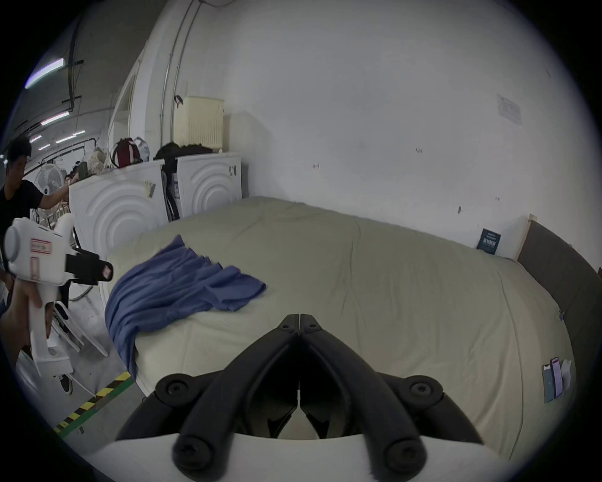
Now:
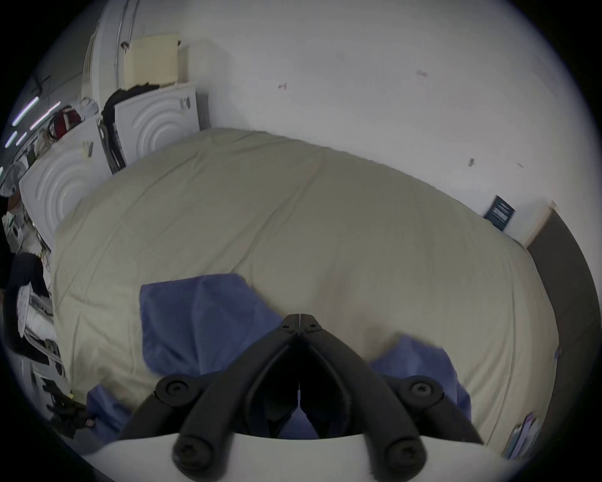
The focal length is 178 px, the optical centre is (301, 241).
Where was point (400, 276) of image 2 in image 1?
[423, 284]
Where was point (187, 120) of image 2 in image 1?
[234, 187]
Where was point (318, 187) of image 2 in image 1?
[363, 244]
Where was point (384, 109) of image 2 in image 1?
[393, 183]
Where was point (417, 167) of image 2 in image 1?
[420, 222]
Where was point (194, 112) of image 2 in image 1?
[239, 180]
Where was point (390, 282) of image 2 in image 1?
[419, 287]
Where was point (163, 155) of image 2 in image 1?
[227, 214]
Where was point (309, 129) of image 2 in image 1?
[338, 201]
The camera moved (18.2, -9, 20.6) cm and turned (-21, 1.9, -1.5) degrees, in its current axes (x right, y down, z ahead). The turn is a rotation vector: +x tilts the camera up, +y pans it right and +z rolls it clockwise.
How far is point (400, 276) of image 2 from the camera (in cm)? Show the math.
In image 1: (423, 284)
Lens distortion: too large to triangulate
Depth by eye ≈ 27.0 cm
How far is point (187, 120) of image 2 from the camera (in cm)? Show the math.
In image 1: (234, 187)
Lens distortion: too large to triangulate
Depth by eye ≈ 81.7 cm
